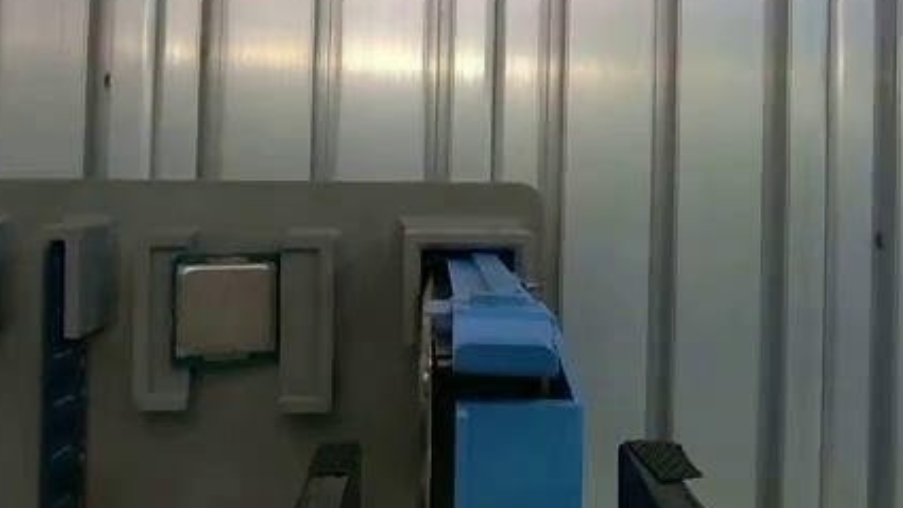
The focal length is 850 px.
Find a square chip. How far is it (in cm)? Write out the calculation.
Location: (226, 309)
Opposite edges: (226, 258), (226, 360)
Span in pixels = 360 - 258 = 102 px
Actual span ≈ 3.3 cm
Distance = focal length * actual span / span in pixels = 850 * 3.3 / 102 = 27.5 cm
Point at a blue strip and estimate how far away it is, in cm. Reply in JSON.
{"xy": [64, 417], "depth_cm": 26.9}
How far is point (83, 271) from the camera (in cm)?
26.6
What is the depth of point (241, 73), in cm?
29.6
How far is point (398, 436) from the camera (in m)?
0.284
